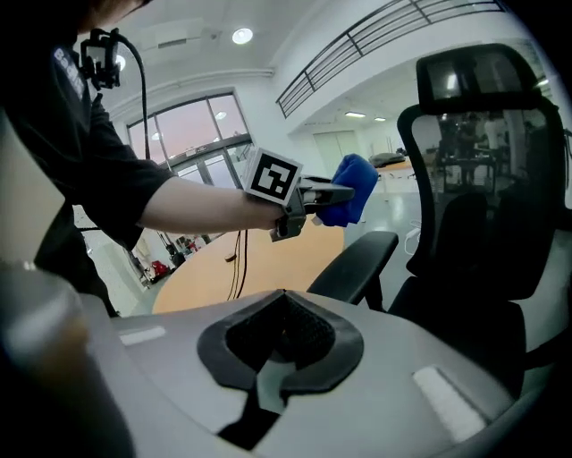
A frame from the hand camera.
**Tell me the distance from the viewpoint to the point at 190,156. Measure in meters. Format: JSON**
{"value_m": 3.21}

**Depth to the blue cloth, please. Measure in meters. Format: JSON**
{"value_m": 0.25}

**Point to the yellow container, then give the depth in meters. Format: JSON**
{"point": null, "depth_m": null}

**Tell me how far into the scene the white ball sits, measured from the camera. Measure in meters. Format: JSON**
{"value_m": null}

